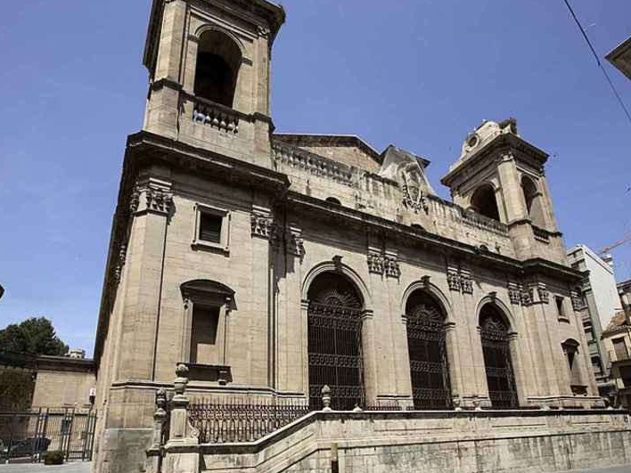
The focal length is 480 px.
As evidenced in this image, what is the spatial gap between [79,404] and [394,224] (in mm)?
27227

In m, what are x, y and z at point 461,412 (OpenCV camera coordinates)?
(4.26, 5.18, 14.33)

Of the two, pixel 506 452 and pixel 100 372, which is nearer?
pixel 506 452

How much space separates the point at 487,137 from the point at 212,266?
2112cm

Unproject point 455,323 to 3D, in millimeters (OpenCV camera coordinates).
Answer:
(6128, 3817, 21267)

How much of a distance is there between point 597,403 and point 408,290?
1256 centimetres

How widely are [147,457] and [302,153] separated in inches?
495

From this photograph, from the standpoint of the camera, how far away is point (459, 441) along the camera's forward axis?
14.0 m

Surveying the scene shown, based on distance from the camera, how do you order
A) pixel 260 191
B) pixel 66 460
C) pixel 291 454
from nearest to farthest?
pixel 291 454 → pixel 260 191 → pixel 66 460

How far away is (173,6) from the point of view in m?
17.3

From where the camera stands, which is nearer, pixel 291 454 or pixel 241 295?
pixel 291 454

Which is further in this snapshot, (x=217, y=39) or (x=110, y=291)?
(x=110, y=291)

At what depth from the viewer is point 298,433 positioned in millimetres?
11476

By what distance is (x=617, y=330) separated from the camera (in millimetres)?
38827

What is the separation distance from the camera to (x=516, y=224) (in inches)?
1046

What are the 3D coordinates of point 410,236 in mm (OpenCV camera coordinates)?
(4094, -10, 20837)

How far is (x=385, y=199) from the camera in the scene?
71.7ft

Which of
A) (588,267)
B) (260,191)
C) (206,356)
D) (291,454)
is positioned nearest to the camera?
(291,454)

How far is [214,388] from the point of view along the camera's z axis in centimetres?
1328

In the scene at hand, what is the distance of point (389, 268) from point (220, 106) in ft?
30.8

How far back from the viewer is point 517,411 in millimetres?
16006

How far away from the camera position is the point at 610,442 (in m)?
18.9

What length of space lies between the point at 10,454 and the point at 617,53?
29381mm
